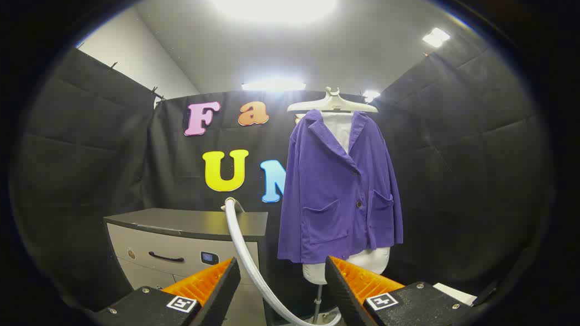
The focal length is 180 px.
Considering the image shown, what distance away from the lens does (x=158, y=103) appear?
3.778 feet

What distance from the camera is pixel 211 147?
3.799 feet

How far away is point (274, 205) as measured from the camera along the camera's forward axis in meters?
1.051

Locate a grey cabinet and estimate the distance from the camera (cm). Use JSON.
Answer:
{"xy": [186, 242], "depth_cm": 31.5}

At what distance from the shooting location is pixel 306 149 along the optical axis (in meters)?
0.599

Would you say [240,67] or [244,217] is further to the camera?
[240,67]

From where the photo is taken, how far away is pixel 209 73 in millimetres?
2584

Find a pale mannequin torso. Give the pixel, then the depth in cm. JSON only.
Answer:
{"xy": [369, 261], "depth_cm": 45.6}

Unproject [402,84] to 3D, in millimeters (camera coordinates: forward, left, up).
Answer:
(955, -776, 649)

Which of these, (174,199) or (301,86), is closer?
(174,199)

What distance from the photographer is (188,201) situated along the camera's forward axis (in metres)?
0.999

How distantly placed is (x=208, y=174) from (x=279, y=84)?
2966 mm

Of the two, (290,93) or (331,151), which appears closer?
(331,151)

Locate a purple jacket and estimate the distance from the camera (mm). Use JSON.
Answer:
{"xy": [339, 190], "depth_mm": 561}

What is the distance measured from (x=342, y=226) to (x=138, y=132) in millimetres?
1395

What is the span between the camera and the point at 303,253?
497 mm

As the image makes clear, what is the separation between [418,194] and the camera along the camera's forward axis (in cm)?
80.6

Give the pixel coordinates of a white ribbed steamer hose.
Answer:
(251, 265)

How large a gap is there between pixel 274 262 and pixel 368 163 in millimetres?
775

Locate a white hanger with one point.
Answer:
(331, 104)

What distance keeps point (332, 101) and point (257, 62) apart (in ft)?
8.439

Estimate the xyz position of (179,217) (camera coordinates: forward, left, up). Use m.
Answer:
(0.464, 0.346, -0.188)
